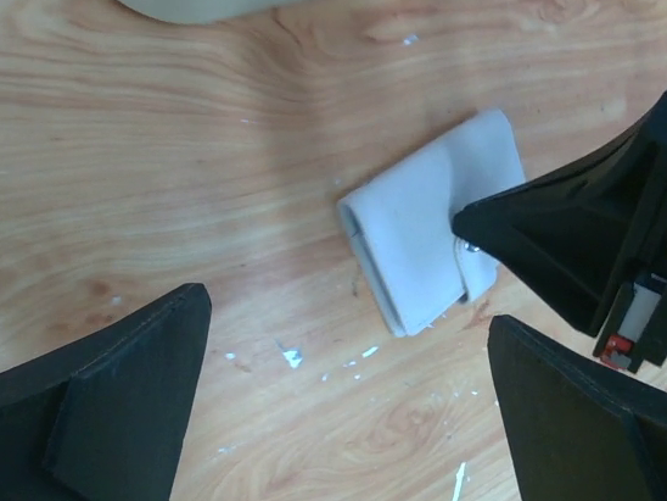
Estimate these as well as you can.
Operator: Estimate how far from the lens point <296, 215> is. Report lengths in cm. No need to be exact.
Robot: 23 cm.
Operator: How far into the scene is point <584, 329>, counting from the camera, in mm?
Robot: 208 mm.
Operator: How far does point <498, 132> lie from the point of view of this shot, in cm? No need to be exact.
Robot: 27 cm.
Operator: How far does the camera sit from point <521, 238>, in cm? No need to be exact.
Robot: 22 cm.
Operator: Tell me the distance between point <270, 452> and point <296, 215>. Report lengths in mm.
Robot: 105 mm.
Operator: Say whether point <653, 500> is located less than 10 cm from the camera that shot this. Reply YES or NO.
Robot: YES.
